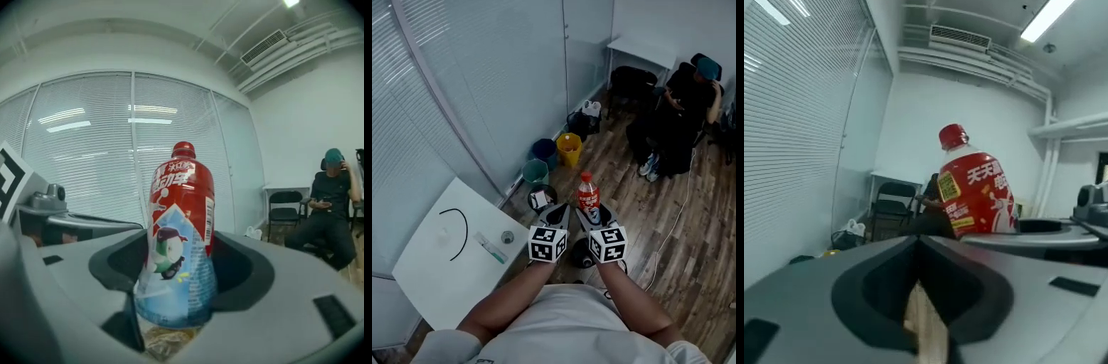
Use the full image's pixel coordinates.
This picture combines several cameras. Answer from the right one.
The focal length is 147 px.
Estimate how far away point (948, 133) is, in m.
0.149
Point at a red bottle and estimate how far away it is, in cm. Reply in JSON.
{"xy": [976, 194], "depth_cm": 10.9}
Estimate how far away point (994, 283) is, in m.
0.046
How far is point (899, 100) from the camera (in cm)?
221.2
